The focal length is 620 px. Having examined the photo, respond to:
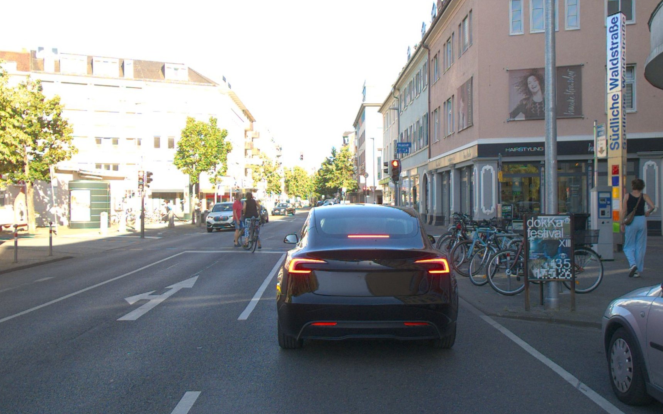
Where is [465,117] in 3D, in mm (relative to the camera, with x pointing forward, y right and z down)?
(29738, 6422, -4087)

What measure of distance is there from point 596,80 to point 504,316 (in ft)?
66.9

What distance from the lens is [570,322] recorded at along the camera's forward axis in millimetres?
7865

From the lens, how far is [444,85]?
34.7 m

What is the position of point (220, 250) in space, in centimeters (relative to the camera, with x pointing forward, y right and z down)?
(1969, -347, 129)

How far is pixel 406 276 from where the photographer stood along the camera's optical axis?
18.0 feet

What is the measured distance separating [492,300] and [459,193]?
23338mm

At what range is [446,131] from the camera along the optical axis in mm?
34885

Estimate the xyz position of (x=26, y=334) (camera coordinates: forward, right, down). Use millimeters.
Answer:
(7447, -3582, 1431)

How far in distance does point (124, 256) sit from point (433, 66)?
1004 inches

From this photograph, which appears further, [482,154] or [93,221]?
[93,221]

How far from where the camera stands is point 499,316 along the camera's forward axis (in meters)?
8.31

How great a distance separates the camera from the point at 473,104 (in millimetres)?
28173

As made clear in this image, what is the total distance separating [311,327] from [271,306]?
11.5 ft

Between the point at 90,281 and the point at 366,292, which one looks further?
the point at 90,281

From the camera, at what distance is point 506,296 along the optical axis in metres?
9.82

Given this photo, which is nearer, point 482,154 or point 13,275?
point 13,275

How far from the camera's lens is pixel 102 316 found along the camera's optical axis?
27.6 feet

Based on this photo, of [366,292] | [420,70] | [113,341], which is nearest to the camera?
[366,292]

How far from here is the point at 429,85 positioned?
39.3 metres

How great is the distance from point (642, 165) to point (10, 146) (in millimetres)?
24051

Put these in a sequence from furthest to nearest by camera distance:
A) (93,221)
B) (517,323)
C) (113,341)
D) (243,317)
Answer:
(93,221), (243,317), (517,323), (113,341)

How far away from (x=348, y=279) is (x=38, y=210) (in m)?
39.3
